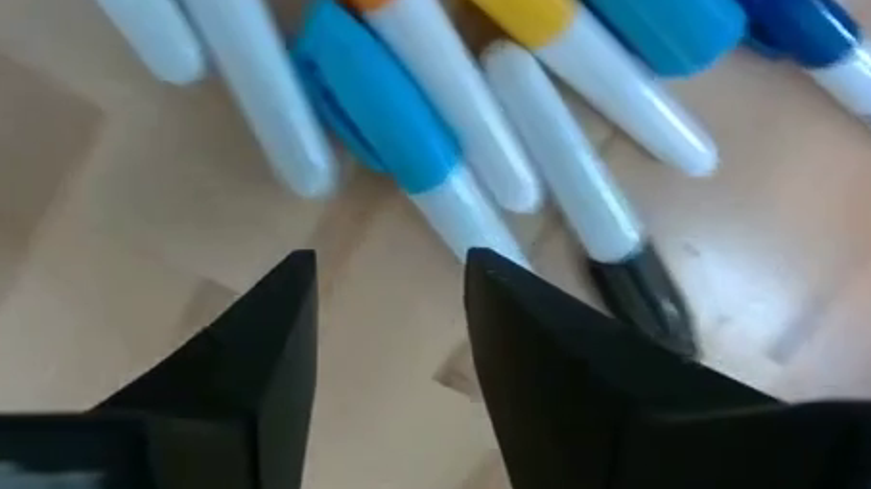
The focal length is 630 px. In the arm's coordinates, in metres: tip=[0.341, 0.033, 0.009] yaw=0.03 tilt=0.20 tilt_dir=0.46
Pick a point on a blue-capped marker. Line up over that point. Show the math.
Blue-capped marker: at (376, 123)
Spot straight below the gripper: (382, 248)
Gap right in the image ≈ -0.004 m
Gap up in the image ≈ 0.027 m
Image right, in the arm's axes = (cos(yaw), sin(yaw)) = (cos(0.03), sin(0.03)) = (1.000, 0.030)
Image up, in the arm's axes = (-sin(yaw), cos(yaw)) = (-0.030, 1.000)
Move = gap right * image right + gap up * image up = -0.004 * (1.000, 0.030) + 0.027 * (-0.030, 1.000) = (-0.005, 0.027) m
New position = tip + move = (0.341, 0.033) + (-0.005, 0.027) = (0.336, 0.060) m
Length of the move = sqrt((-0.005)^2 + 0.027^2) = 0.027 m
Lined up before moving (within 0.02 m)? 0.027 >= 0.02, so no
